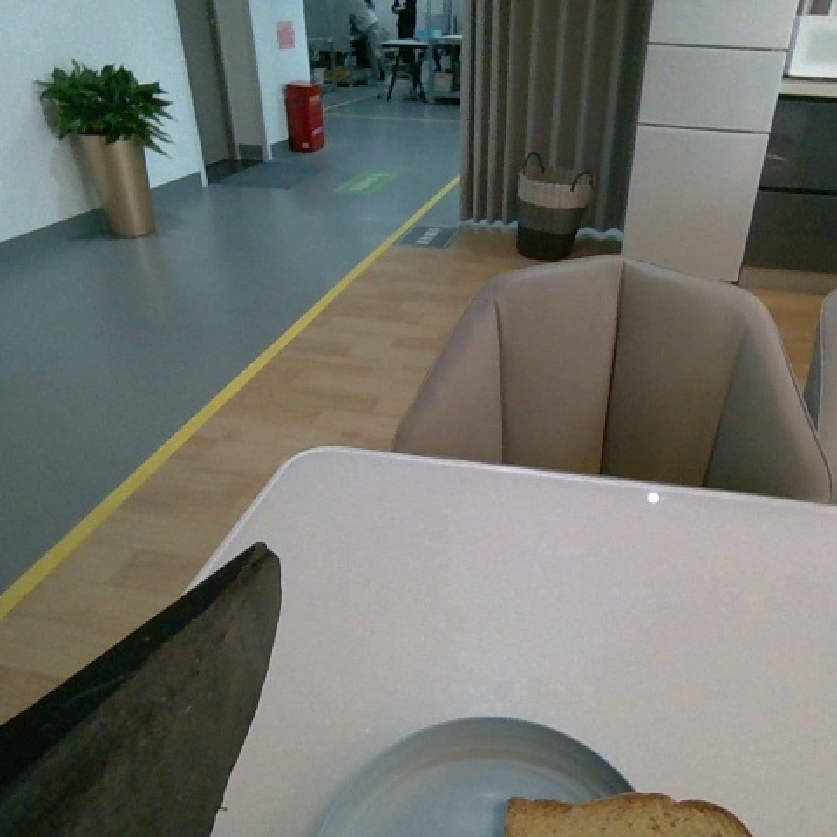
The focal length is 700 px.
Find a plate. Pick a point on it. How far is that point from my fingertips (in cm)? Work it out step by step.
Where the fingertips would meet: pixel (560, 575), depth ≈ 10.2 cm
Plate: pixel (443, 783), depth ≈ 43.4 cm
Forward = object depth - fingertip depth = 43.4 - 10.2 = 33.2 cm
Right of the fingertips ≈ -4.4 cm
Down from the fingertips ≈ 20.2 cm
Distance = sqrt(forward^2 + right^2 + down^2) = sqrt(33.2^2 + (-4.4)^2 + 20.2^2) = 39.1 cm
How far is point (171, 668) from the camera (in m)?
0.072
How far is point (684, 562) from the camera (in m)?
0.640
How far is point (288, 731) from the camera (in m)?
0.473
